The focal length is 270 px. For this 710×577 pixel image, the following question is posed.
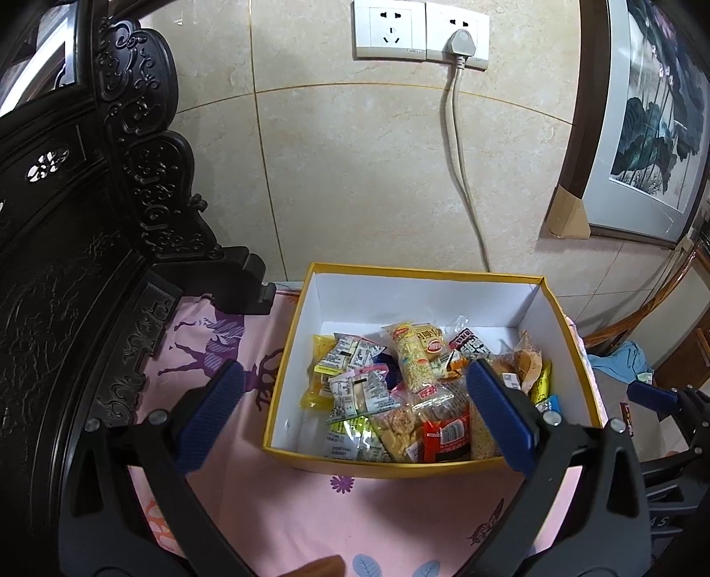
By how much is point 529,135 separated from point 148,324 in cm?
63.2

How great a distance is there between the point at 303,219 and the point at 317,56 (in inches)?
9.63

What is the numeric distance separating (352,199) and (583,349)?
1.572 feet

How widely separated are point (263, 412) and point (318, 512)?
148 millimetres

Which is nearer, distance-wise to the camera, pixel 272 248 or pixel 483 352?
pixel 483 352

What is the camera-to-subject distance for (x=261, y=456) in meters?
0.268

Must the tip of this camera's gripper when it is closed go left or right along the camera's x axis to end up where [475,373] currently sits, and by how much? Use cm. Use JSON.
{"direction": "right", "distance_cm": 5.1}

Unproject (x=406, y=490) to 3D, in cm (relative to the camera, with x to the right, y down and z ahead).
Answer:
(5.9, 23.6, 24.0)

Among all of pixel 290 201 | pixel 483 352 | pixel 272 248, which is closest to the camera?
pixel 483 352

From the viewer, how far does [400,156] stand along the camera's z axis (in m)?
0.344

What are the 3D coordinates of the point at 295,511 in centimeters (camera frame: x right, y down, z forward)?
(-6.6, 25.6, 22.0)

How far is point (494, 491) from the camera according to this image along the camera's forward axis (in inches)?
8.79

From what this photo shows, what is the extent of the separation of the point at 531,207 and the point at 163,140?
0.557m

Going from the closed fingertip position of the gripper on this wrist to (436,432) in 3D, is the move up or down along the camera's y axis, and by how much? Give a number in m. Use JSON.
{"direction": "down", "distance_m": 0.114}

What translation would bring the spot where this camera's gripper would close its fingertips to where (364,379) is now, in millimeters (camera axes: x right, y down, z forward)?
(10, 64, 136)

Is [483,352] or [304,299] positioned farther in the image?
[483,352]

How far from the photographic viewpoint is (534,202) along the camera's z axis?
0.381 metres

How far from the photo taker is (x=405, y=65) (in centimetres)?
25.6

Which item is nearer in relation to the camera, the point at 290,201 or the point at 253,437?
the point at 253,437

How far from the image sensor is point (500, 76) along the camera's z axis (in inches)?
9.79

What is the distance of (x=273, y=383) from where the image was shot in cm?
34.4

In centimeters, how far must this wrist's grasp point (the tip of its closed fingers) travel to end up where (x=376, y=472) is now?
15.5

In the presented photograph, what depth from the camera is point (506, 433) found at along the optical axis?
0.071 m

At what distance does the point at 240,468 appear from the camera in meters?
0.252

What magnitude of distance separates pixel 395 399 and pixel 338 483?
0.124 metres

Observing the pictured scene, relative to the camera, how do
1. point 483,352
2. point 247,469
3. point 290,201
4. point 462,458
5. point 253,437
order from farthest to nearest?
point 290,201 → point 483,352 → point 253,437 → point 247,469 → point 462,458

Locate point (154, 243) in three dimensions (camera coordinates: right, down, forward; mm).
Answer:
(-305, -60, 331)
